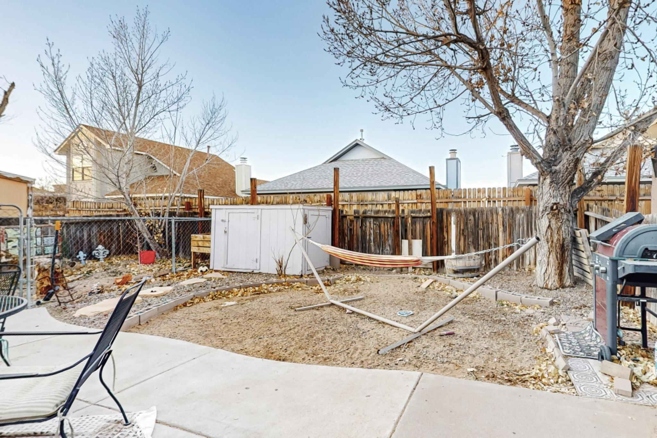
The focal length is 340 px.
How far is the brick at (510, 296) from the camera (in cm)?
473.8
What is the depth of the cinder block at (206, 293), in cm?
522.3
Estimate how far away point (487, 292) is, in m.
5.051
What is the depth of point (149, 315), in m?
4.125
